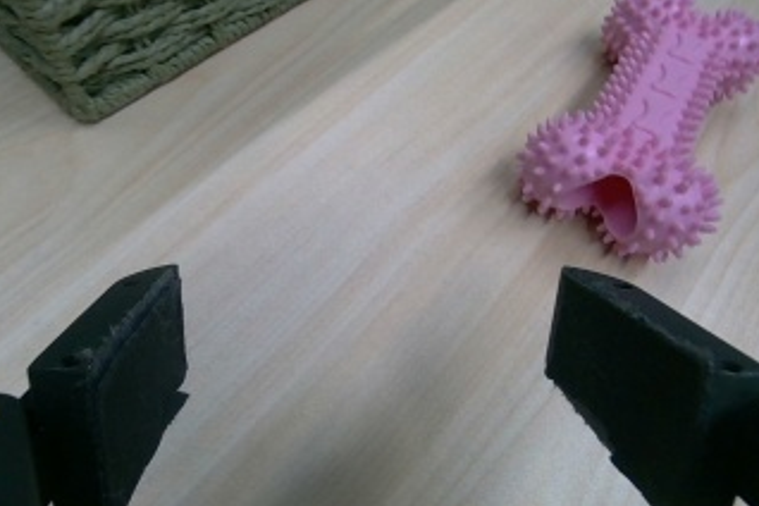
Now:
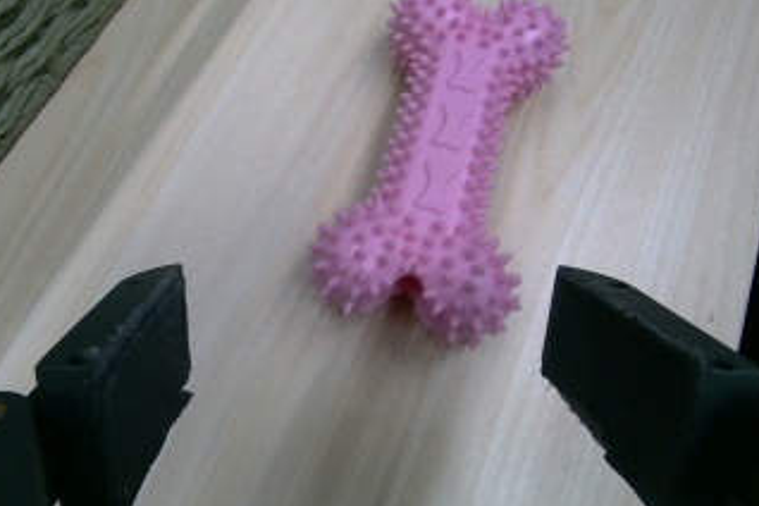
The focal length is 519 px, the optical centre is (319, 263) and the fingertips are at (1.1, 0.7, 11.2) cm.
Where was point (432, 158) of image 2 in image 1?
[650, 97]
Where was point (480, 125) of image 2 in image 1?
[695, 87]
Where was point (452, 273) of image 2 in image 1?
[664, 175]
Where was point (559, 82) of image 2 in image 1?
[744, 104]
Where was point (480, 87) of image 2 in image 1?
[697, 62]
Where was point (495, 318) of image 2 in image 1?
[694, 228]
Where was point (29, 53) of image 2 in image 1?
out of view
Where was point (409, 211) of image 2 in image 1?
[628, 126]
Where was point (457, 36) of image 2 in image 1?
[679, 24]
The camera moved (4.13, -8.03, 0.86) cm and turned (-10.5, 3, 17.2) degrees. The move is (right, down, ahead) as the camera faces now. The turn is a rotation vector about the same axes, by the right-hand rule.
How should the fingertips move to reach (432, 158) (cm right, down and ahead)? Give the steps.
Same point in image 1: (650, 97)
Lens distortion: small
With the camera's turn undone = (650, 97) rotated by (10.5, -3, -17.2) degrees = (561, -104)
Disparity in y = -104 − 158 = -262 px
Pixels from centre = -104 − 263 = -367 px
Depth = (focal length × move down − pixels from centre × move ahead) / disparity = (519 × (-8.03) − (-367) × 0.86) / (-262) = (-4167.57 − (-315.62)) / (-262) = -3851.95 / (-262) = 14.7 cm
Right of the camera = (x − centre x) × depth / focal length = (432 − 319) × 14.7 / 519 = 3.2 cm
Down from the camera = (y − centre y) × depth / focal length = (158 − 263) × 14.7 / 519 = -3.0 cm
From the fingertips = (right, down, depth) − fingertips = (3.2, -3.0, 14.7) − (1.1, 0.7, 11.2) = (2.1, -3.7, 3.5) cm
Would the fingertips close on that exact spot? no
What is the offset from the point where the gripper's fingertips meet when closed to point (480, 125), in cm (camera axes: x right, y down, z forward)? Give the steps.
Same point in image 1: (695, 87)
Lens distortion: small
With the camera's turn undone = (695, 87) rotated by (10.5, -3, -17.2) degrees = (604, -129)
Disparity in y = -129 − 125 = -254 px
Pixels from centre = -129 − 263 = -392 px
Depth = (focal length × move down − pixels from centre × move ahead) / disparity = (519 × (-8.03) − (-392) × 0.86) / (-254) = (-4167.57 − (-337.12)) / (-254) = -3830.45 / (-254) = 15.1 cm
Right of the camera = (x − centre x) × depth / focal length = (480 − 319) × 15.1 / 519 = 4.7 cm
Down from the camera = (y − centre y) × depth / focal length = (125 − 263) × 15.1 / 519 = -4.0 cm
From the fingertips = (right, down, depth) − fingertips = (4.7, -4.0, 15.1) − (1.1, 0.7, 11.2) = (3.6, -4.7, 3.9) cm
Would the fingertips close on that exact spot? no
